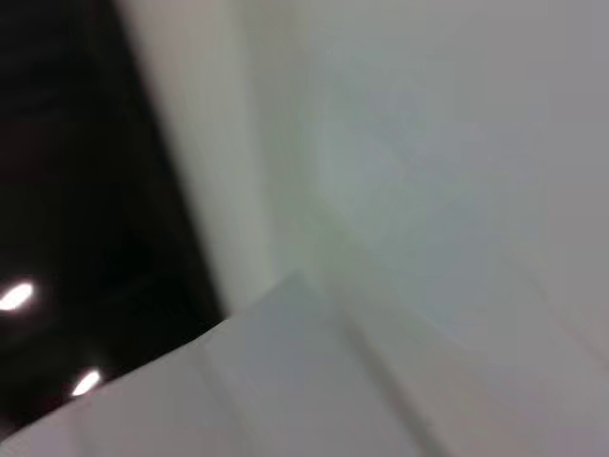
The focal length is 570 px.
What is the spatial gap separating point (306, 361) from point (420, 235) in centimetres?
65.0

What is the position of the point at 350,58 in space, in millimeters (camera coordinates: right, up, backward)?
(55, 236, -795)

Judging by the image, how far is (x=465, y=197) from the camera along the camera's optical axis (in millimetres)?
737

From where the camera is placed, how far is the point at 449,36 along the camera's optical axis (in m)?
0.614

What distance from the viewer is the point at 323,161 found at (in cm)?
101.4

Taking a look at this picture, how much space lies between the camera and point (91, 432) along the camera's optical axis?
1336 millimetres

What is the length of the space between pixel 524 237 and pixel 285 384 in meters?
0.857

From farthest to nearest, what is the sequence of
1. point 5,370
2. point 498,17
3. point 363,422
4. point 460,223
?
1. point 5,370
2. point 363,422
3. point 460,223
4. point 498,17

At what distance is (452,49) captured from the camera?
2.029ft

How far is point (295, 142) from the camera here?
1071 mm

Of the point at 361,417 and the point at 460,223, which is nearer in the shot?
the point at 460,223

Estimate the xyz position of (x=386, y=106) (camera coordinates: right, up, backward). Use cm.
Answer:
(10.2, 16.6, -77.2)

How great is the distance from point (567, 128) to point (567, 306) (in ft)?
0.852

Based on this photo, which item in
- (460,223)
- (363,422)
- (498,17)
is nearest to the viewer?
(498,17)

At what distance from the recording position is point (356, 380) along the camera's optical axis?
1378 mm

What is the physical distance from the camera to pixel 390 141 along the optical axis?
0.807 meters

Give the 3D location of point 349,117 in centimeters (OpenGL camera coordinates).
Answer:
(5.9, 17.1, -87.1)

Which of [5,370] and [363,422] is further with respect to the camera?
[5,370]

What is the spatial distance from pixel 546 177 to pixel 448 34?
18.3cm

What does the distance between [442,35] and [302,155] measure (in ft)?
1.588

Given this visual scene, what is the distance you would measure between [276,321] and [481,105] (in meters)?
0.991

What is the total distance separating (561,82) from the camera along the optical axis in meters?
0.521

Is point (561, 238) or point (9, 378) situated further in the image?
point (9, 378)
